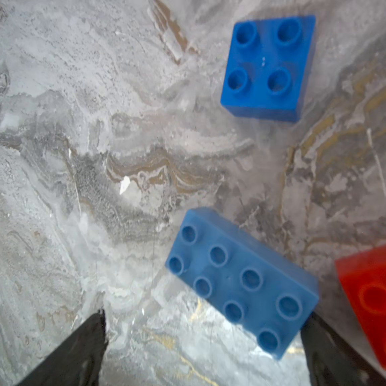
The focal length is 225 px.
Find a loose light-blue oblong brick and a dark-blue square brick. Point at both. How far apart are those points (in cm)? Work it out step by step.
Loose light-blue oblong brick: pixel (240, 282), depth ≈ 9.6 cm
Dark-blue square brick: pixel (268, 66), depth ≈ 8.8 cm
Gap in the image plane ≈ 8.2 cm
Depth gap = 9.6 - 8.8 = 0.8 cm
Total distance = sqrt(gap in the image plane^2 + depth gap^2) = sqrt(8.2^2 + 0.8^2) = 8.2 cm
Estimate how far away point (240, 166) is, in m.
0.12
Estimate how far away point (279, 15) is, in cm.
10.4
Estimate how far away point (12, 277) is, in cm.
22.4
